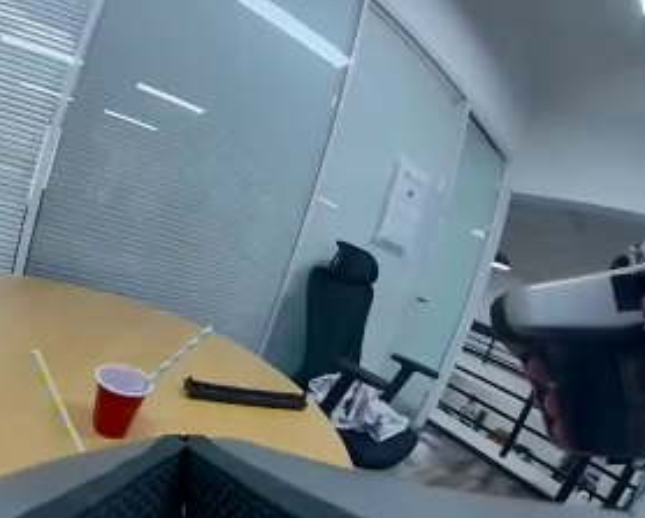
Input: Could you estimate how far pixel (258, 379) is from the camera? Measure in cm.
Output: Around 77 centimeters.
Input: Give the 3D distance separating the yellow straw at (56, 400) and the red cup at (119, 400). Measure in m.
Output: Around 0.12 meters.
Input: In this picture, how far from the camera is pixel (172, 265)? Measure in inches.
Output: Around 48 inches.
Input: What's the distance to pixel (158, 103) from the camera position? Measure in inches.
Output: Around 42 inches.
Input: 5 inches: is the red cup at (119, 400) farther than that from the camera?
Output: Yes.
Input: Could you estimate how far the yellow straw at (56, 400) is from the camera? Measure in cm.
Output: Around 36 centimeters.
